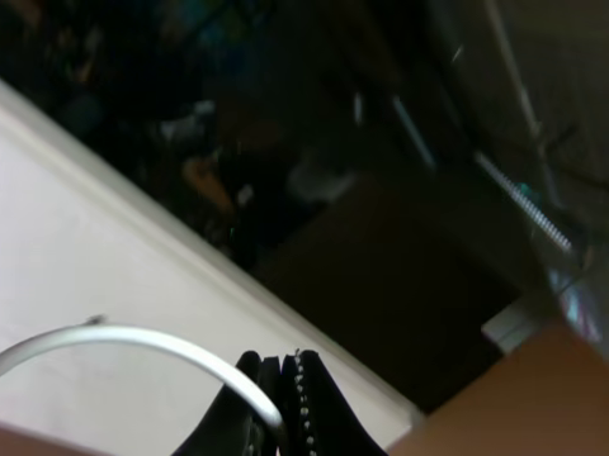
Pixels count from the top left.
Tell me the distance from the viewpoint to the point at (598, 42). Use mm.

2236

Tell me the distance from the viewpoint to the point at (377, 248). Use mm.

1380

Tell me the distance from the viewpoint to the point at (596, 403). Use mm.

830

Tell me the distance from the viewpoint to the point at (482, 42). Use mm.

2388

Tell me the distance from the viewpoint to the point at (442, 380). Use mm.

1010

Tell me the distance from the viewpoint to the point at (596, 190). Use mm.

2941

